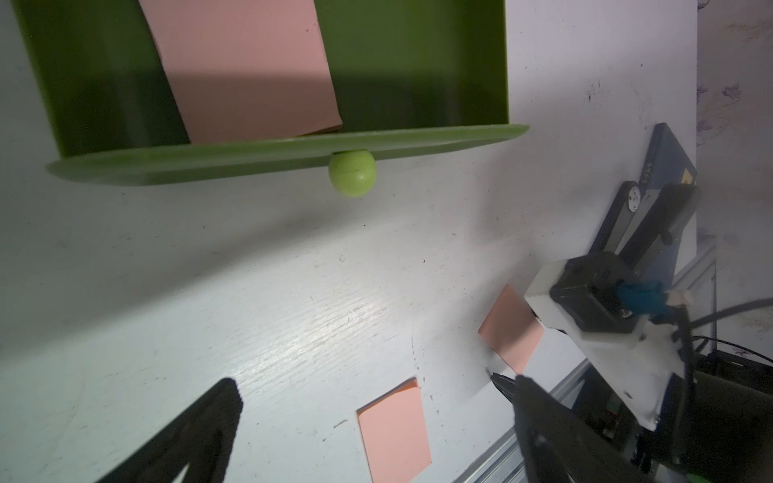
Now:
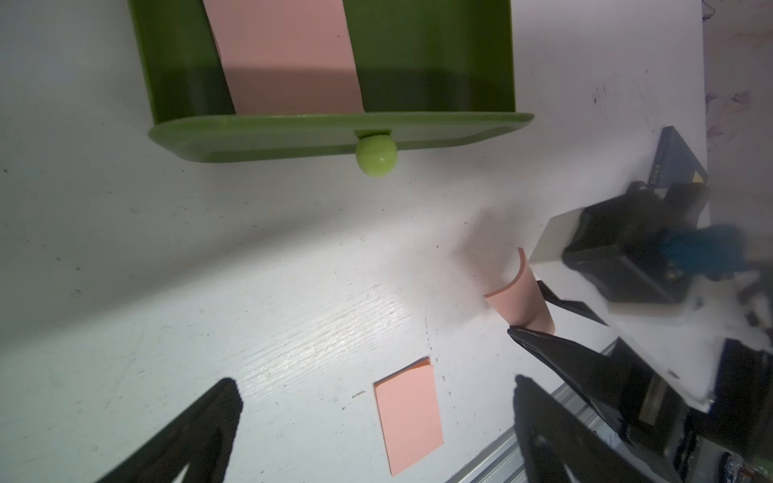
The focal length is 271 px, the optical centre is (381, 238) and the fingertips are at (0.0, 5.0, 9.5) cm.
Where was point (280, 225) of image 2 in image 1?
[245, 249]
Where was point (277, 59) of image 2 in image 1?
[234, 61]
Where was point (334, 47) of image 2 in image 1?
[303, 48]
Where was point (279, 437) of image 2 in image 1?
[253, 478]
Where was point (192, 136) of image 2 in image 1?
[106, 172]
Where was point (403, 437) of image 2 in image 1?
[389, 461]
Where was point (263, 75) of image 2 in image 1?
[216, 81]
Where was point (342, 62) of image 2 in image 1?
[312, 65]
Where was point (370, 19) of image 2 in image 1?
[345, 15]
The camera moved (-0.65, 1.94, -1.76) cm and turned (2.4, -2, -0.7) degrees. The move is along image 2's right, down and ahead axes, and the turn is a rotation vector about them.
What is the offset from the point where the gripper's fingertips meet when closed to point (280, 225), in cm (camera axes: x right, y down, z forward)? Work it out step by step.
Same point in image 1: (245, 249)
Lens distortion: small
Corrected for the turn = (245, 249) rotated by (-2.4, 2, 0.7) degrees = (256, 259)
Disparity in y = 259 − 225 = 34 px
Pixels from centre = 259 − 238 = 21 px
Depth = (focal length × move down − pixels from centre × move ahead) / disparity = (271 × 1.94 − 21 × (-1.76)) / 34 = (525.74 − (-36.96)) / 34 = 562.7 / 34 = 16.6 cm
Right of the camera = (x − centre x) × depth / focal length = (280 − 381) × 16.6 / 271 = -6.2 cm
Down from the camera = (y − centre y) × depth / focal length = (225 − 238) × 16.6 / 271 = -0.8 cm
Offset = (right, down, depth) − fingertips = (-6.2, -0.8, 16.6) − (0.0, 5.0, 9.5) = (-6.2, -5.8, 7.1) cm
Between the fingers? no
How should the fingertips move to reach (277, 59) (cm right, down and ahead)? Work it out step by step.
Same point in image 1: (234, 61)
Lens distortion: small
Corrected for the turn = (234, 61) rotated by (-2.4, 2, 0.7) degrees = (252, 78)
Disparity in x = 252 − 277 = -25 px
Pixels from centre = 252 − 381 = -129 px
Depth = (focal length × move right − pixels from centre × move ahead) / disparity = (271 × (-0.65) − (-129) × (-1.76)) / (-25) = (-176.15 − 227.04) / (-25) = -403.19 / (-25) = 16.1 cm
Right of the camera ≈ -6.2 cm
Down from the camera ≈ -10.0 cm
Offset = (right, down, depth) − fingertips = (-6.2, -10.0, 16.1) − (0.0, 5.0, 9.5) = (-6.2, -15.0, 6.6) cm
Between the fingers? no
